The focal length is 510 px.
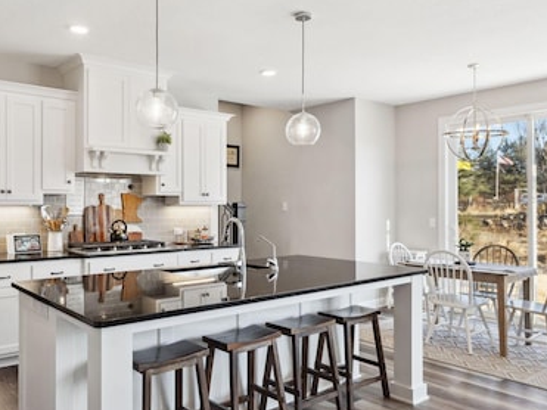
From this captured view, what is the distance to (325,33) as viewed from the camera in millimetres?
4022

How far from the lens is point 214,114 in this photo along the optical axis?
5.61 metres

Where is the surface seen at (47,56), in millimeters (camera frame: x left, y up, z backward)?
(2039, 1342, -4374)

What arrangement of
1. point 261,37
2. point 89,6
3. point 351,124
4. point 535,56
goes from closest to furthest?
1. point 89,6
2. point 261,37
3. point 535,56
4. point 351,124

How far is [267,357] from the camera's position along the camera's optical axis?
2885 millimetres

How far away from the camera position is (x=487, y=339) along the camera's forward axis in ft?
16.8

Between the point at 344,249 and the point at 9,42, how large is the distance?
14.5 feet

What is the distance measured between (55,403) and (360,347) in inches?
117

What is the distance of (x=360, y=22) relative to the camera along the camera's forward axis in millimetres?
3821

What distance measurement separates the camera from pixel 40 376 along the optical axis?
94.2 inches

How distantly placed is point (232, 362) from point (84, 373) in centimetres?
72

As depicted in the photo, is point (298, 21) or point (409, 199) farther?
point (409, 199)

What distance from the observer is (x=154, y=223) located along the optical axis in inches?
215

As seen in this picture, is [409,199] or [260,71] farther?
[409,199]

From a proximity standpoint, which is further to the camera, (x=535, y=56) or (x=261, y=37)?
(x=535, y=56)

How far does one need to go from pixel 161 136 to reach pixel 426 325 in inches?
135

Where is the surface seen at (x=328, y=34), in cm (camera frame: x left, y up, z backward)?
(-41, 133, -406)

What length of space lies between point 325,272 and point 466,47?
2.47 m

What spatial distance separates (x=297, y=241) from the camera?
709 centimetres

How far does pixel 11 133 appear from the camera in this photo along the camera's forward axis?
4.14 m

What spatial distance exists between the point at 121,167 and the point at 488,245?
4049 mm

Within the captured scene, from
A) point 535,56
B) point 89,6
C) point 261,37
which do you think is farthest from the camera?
point 535,56

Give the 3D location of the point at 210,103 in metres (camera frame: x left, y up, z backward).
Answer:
(0.75, 1.18, -5.87)
